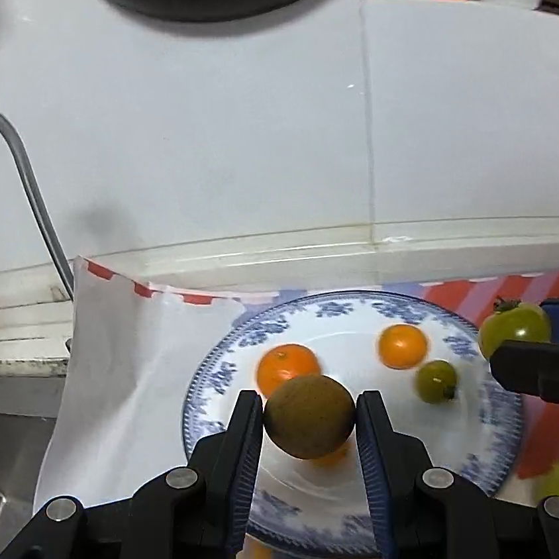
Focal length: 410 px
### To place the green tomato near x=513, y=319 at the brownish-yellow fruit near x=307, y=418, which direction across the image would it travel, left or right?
Left

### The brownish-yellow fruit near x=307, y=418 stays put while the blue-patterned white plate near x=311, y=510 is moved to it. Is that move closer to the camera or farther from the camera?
Closer

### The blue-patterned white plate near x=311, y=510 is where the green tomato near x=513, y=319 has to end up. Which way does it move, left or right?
Left

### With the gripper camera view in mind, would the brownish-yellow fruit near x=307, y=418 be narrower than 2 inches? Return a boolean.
True

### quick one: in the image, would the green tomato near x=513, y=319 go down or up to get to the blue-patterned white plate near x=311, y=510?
Down

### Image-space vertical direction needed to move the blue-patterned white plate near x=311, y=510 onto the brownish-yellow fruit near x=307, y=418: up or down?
Up

